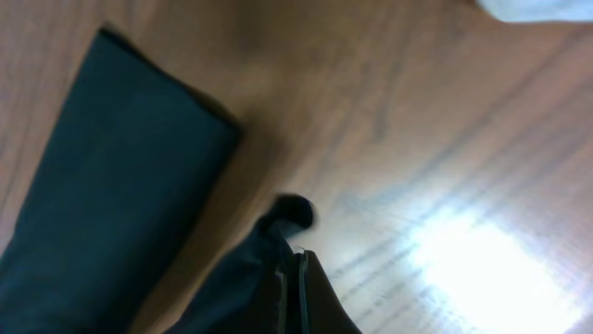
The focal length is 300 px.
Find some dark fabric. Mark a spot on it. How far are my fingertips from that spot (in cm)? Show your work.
Where the fingertips would meet: at (293, 276), depth: about 9.5 cm
Dark fabric: at (139, 151), depth: about 23.3 cm
Forward = object depth - fingertip depth = 23.3 - 9.5 = 13.8 cm
Right of the fingertips: about -12.0 cm
Down from the fingertips: about -4.6 cm
Straight-line distance = sqrt(forward^2 + right^2 + down^2) = sqrt(13.8^2 + (-12.0)^2 + (-4.6)^2) = 18.9 cm
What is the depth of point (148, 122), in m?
0.23
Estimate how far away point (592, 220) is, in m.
0.19
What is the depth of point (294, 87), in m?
0.20
